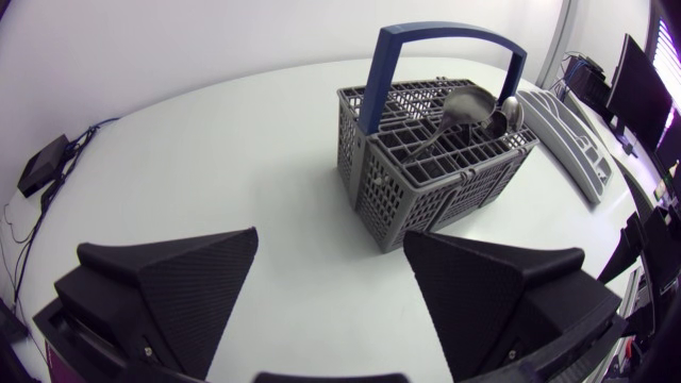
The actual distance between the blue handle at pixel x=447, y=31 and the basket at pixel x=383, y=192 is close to 14.3cm.
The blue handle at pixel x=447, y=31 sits 13.9cm from the camera.
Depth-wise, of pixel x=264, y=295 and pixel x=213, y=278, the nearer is pixel x=213, y=278.
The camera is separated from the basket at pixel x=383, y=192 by 20.6cm.
